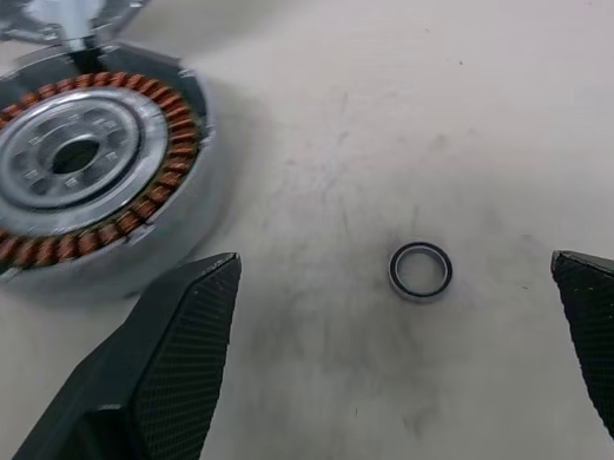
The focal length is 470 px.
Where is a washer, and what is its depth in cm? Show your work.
Location: (420, 248)
Edges: (389, 272), (451, 272)
Apparent span = 451 - 389 = 62 px
Actual span ~ 1.8 cm
Distance from the camera = focal length * actual span / apparent span = 470 * 1.8 / 62 = 13.6 cm
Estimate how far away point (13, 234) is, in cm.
13.0
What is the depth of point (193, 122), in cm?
15.0
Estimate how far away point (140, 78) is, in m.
0.163
